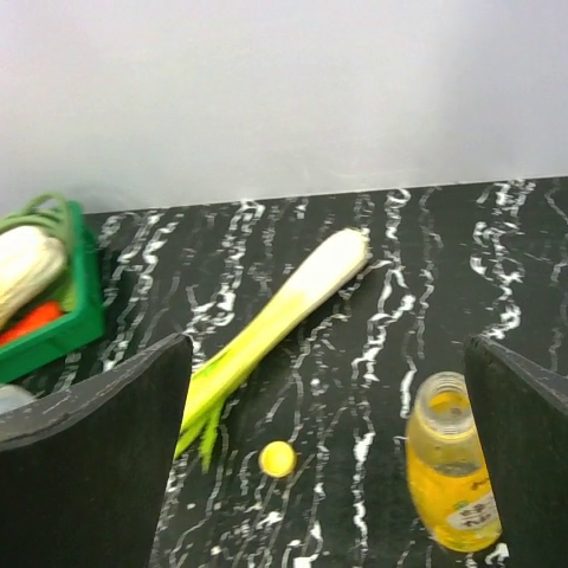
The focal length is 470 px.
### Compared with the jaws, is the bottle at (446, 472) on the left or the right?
right

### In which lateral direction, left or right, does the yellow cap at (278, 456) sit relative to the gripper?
left

